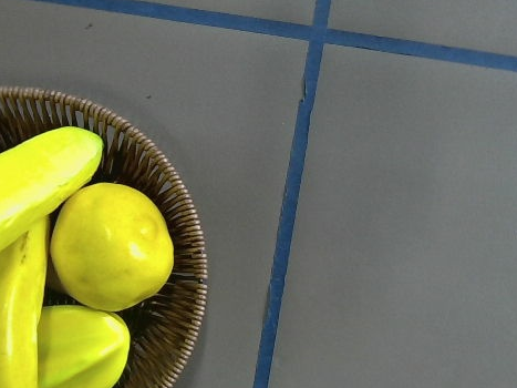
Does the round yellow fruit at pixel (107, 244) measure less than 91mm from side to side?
yep
